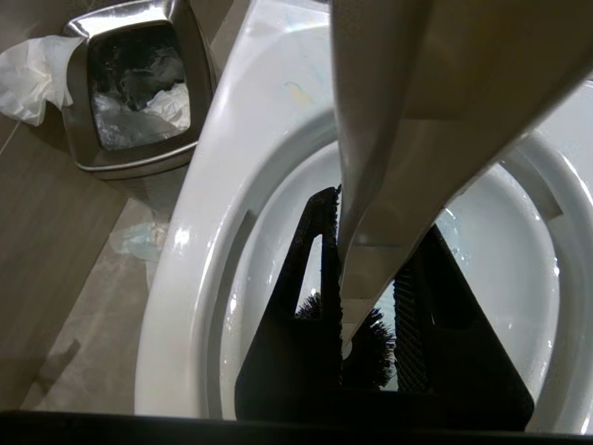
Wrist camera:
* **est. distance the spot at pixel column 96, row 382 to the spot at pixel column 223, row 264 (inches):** 20.8
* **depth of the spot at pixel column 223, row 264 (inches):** 12.3
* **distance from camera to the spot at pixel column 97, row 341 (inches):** 27.9
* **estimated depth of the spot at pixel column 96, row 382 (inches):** 27.2
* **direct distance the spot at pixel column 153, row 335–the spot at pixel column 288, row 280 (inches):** 9.0
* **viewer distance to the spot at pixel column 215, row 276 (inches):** 12.0
